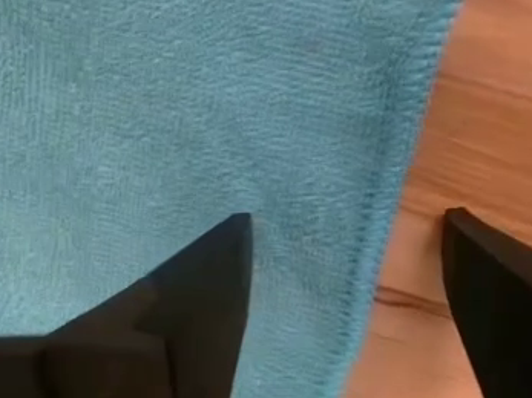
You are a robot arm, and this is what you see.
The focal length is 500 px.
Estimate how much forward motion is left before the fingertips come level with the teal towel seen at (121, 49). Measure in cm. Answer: 1.7 cm
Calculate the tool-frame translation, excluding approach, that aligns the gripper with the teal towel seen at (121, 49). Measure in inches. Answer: 2.0 in to the left, then 1.5 in up
